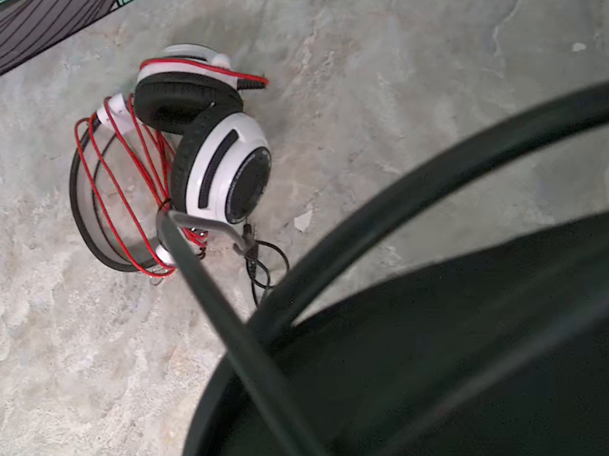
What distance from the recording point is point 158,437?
0.37m

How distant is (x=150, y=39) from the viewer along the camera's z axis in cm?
47.7

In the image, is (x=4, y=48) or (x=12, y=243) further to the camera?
(x=4, y=48)

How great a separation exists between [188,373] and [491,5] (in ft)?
1.35

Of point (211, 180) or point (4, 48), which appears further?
point (4, 48)

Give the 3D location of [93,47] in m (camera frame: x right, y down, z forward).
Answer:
(-0.256, -0.207, 0.484)

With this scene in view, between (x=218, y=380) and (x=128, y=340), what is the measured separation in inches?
14.43

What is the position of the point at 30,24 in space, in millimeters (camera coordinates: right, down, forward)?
(-341, -242, 482)

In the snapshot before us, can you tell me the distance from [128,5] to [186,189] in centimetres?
29.3

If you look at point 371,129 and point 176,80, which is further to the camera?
point 371,129

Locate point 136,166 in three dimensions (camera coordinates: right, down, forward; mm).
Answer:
(-186, -65, 441)

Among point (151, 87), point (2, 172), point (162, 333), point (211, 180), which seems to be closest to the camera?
point (211, 180)

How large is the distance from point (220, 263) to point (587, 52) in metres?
0.34

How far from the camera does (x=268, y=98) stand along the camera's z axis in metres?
0.45

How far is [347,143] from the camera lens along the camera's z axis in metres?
0.42

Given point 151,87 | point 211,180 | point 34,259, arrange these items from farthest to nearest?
point 34,259 → point 151,87 → point 211,180

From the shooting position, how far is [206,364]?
384mm

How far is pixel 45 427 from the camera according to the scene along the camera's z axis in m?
0.38

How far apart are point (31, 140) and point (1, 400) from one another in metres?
0.30

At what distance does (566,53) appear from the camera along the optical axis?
0.43 meters

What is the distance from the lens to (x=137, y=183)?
43.6 centimetres

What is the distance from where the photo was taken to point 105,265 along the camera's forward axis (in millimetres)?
418

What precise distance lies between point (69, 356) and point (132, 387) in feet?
0.28
